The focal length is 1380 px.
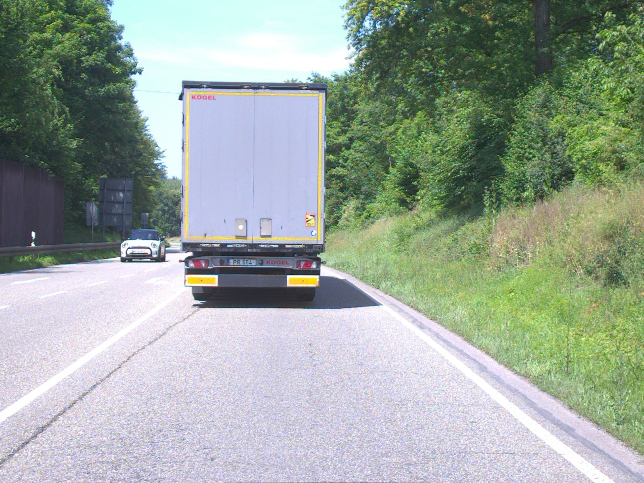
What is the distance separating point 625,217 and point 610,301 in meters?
1.95

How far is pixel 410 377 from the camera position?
45.4ft

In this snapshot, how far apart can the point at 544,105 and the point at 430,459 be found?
2900 cm

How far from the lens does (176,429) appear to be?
10164mm

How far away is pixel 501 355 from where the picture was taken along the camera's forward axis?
15915mm

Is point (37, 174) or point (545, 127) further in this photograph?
point (37, 174)

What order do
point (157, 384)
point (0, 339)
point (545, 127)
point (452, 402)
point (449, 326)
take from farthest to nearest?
point (545, 127) → point (449, 326) → point (0, 339) → point (157, 384) → point (452, 402)

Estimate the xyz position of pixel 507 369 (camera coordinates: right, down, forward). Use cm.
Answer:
(199, 137, 1482)

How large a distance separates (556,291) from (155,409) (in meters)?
12.6

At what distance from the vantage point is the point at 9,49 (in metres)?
55.5

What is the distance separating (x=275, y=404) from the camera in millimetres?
11580

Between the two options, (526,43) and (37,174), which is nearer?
(526,43)

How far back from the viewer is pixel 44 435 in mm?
9778

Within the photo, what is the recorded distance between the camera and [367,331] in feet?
64.2

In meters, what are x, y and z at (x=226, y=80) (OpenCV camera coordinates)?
(-1.64, -2.74, 23.66)

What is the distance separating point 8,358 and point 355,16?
3519 cm

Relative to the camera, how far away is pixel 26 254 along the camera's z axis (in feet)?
161

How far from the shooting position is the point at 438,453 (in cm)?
924

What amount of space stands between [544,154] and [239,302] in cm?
1471

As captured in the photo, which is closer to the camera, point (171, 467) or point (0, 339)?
point (171, 467)

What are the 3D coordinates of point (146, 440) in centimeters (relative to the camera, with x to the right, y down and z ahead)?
(-122, 138, 961)

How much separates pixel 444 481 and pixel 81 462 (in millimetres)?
2335

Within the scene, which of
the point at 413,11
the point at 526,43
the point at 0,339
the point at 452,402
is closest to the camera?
the point at 452,402
